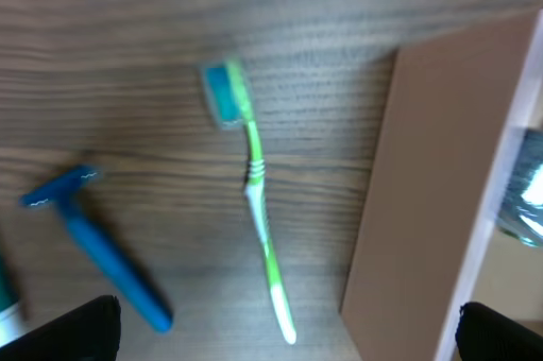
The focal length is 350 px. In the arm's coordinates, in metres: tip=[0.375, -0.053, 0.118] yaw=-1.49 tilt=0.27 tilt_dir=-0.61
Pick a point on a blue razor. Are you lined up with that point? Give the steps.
Blue razor: at (57, 191)
Spot straight below the gripper: (255, 197)
Offset right in the image ≈ -0.109 m
Offset up in the image ≈ 0.009 m
Image right, in the arm's axes = (cos(yaw), sin(yaw)) = (cos(-1.49), sin(-1.49)) = (0.081, -0.997)
Image up, in the arm's axes = (-sin(yaw), cos(yaw)) = (0.997, 0.081)
Move = offset right · image right + offset up · image up = -0.109 · (0.081, -0.997) + 0.009 · (0.997, 0.081) = (0.000, 0.109) m
Target = tip + move = (0.375, -0.053) + (0.000, 0.109) = (0.375, 0.056) m
Length of the move = √(0.000² + 0.109²) = 0.109 m
Lined up (within 0.02 m)? 0.109 ≥ 0.02, so no
